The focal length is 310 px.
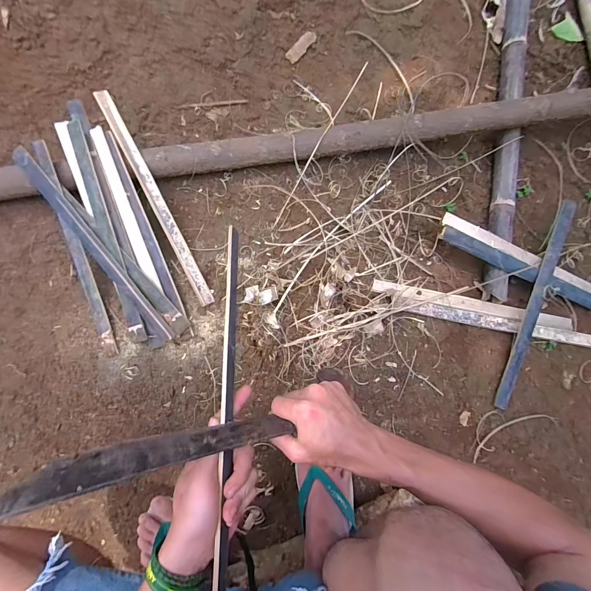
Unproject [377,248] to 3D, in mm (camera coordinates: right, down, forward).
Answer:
(178, -101, 681)

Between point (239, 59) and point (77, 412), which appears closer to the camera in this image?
point (77, 412)

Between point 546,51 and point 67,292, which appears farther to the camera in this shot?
point 546,51

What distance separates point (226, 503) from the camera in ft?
1.032

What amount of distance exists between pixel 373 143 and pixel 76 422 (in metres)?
0.821

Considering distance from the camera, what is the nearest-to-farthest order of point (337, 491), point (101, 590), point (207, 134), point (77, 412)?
1. point (101, 590)
2. point (337, 491)
3. point (77, 412)
4. point (207, 134)

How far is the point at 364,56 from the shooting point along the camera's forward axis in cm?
72.0

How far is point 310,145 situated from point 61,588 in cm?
72.7

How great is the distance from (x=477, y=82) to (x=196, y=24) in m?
0.654

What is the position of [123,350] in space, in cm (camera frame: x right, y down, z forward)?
(-34.2, 11.0, 62.2)

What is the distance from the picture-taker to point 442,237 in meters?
0.618

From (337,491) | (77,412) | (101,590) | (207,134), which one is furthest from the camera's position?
(207,134)

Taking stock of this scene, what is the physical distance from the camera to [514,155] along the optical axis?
2.206 feet

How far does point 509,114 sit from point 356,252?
1.328ft

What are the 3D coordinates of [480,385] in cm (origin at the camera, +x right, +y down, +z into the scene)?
(39.3, 19.0, 66.4)

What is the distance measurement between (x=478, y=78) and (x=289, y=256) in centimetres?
61.5

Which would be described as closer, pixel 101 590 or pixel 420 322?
pixel 101 590

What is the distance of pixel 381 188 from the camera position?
66.6cm

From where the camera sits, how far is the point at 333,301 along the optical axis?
2.133 ft

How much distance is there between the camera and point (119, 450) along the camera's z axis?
27.2 centimetres

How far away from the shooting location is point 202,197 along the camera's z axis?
672 mm

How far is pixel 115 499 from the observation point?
0.602m

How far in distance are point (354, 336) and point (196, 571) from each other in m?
0.445
